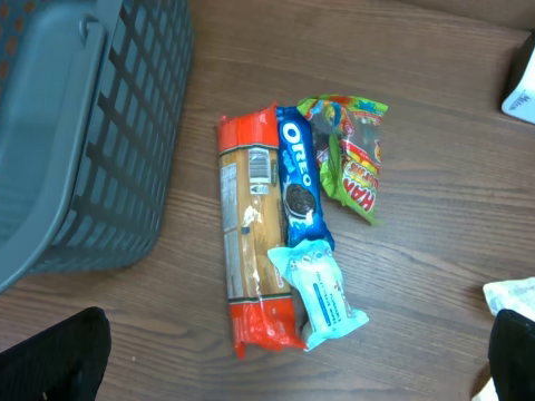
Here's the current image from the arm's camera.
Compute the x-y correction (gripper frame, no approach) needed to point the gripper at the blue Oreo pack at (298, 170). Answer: Right by 0.3 cm; down by 9.2 cm.
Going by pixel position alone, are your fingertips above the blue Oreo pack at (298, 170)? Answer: No.
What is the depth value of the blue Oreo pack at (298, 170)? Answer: 44.9 cm.
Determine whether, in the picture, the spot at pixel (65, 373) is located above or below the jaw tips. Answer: Below.
